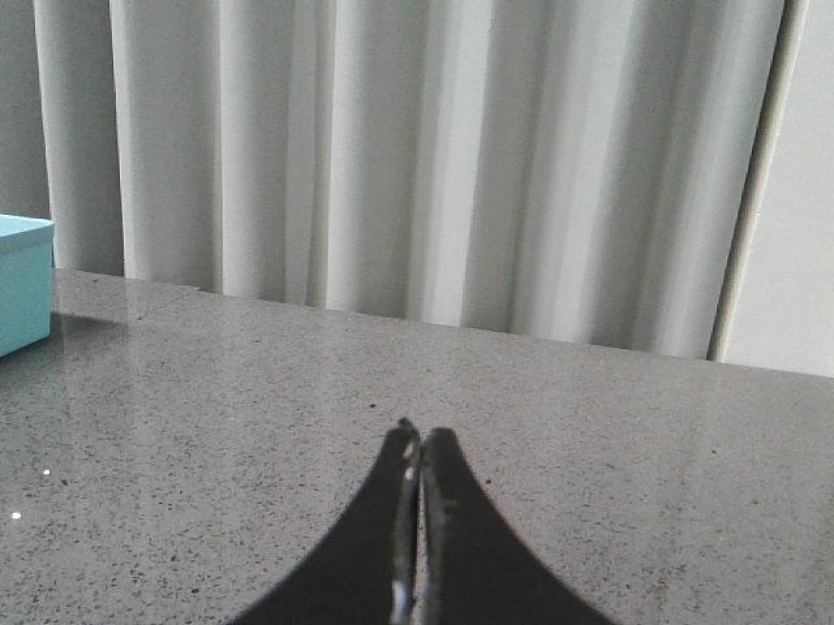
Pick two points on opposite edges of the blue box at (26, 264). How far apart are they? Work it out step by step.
Real span ≈ 10.9 cm
Edge pixels: (26, 218), (26, 344)
Span in the image = 344 - 218 = 126 px
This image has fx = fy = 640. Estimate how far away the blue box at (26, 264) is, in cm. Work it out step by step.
Depth = focal length · real span / span in the image = 640 · 10.9 / 126 = 55.4 cm
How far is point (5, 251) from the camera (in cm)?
51.7
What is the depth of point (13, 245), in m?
0.525
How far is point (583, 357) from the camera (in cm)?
64.2
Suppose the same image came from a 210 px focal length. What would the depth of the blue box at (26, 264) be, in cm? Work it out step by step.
Depth = focal length · real span / span in the image = 210 · 10.9 / 126 = 18.2 cm
